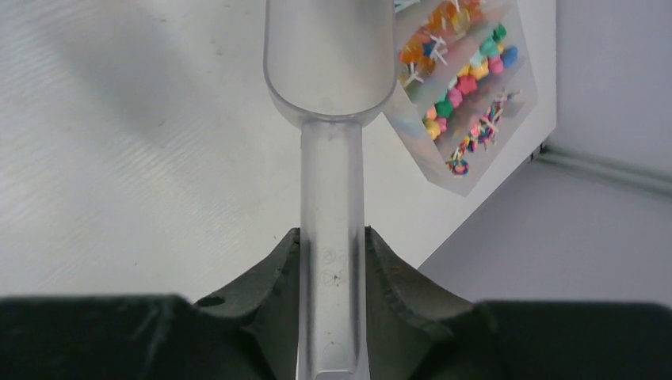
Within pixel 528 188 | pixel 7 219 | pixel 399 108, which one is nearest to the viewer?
pixel 7 219

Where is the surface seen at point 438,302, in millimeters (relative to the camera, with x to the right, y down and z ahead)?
(21, 22, 69)

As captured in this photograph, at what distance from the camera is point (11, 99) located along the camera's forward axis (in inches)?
8.34

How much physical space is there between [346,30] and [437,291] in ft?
0.377

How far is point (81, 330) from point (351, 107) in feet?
0.431

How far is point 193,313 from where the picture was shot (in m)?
0.040

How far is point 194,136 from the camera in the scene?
28.0 cm

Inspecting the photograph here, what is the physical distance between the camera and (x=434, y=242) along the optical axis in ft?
1.729

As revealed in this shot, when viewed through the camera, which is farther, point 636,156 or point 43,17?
point 636,156

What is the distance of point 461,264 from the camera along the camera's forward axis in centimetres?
58.3

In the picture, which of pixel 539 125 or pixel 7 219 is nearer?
pixel 7 219

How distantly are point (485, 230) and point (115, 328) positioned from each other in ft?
2.123

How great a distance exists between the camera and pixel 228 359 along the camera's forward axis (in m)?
0.052

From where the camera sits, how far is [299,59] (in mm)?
144

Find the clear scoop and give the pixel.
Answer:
[329, 71]

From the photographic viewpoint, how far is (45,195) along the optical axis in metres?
0.238

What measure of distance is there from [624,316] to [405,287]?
0.051 metres

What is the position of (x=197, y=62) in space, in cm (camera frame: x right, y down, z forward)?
(-10.7, -10.1, 26.2)
